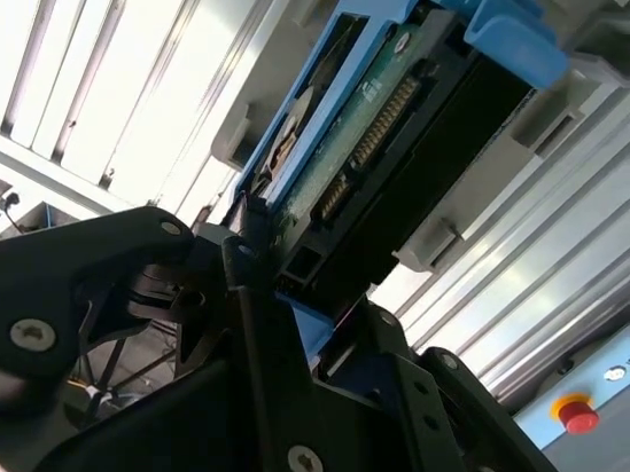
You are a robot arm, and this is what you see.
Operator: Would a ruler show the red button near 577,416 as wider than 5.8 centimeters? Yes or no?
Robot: No.
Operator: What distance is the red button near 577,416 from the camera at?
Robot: About 15.9 inches.
